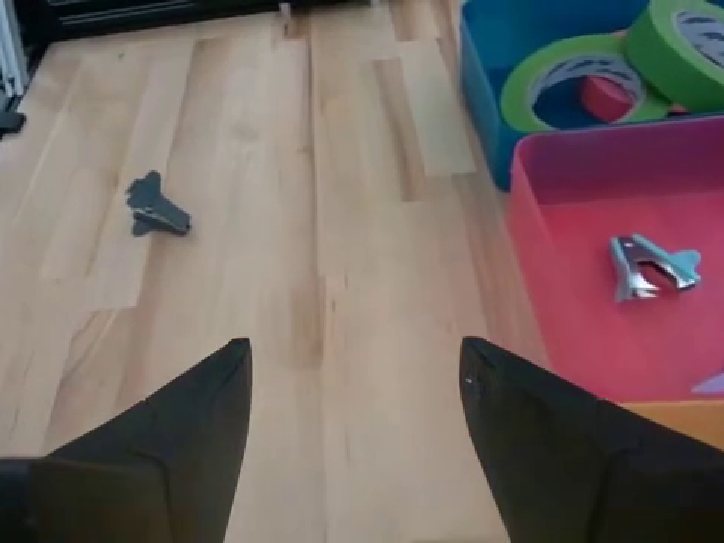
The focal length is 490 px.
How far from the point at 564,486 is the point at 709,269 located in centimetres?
34.8

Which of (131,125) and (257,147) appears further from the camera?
(131,125)

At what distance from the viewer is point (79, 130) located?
480mm

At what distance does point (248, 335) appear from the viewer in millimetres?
337

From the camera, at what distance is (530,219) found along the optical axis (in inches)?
12.51

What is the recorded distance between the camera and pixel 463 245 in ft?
1.227

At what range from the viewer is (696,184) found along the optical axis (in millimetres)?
384

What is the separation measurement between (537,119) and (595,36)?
0.090 m

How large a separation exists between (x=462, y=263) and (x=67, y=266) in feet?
1.034

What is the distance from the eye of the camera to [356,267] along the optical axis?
14.43 inches

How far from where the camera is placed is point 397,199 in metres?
0.403

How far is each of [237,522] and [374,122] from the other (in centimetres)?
34.8

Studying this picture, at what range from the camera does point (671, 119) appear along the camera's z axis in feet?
1.112

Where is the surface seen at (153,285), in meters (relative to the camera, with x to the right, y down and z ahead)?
(-0.162, 0.011, 0.365)

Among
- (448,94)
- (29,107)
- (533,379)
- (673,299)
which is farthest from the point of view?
(29,107)

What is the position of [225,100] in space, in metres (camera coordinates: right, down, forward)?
(-0.141, -0.176, 0.493)

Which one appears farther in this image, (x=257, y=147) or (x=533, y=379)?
(x=257, y=147)

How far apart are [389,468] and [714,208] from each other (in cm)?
30.4

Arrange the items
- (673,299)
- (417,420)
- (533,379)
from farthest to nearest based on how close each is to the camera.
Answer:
(673,299)
(417,420)
(533,379)

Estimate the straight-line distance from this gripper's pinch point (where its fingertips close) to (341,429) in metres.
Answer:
0.204

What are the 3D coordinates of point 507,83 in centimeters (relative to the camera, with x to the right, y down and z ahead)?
(12.2, -15.9, 42.8)

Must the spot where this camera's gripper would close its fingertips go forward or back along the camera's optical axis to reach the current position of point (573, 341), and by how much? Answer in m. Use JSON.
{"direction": "forward", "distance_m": 0.163}

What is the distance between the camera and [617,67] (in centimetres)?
40.9

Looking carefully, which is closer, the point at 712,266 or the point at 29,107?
the point at 712,266

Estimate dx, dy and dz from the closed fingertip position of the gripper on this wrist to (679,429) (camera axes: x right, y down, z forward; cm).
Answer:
(15.0, 5.5, 13.5)

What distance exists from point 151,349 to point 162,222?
0.353 feet

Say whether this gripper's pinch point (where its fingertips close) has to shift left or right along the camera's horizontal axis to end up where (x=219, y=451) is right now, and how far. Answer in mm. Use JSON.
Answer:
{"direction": "left", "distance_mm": 23}
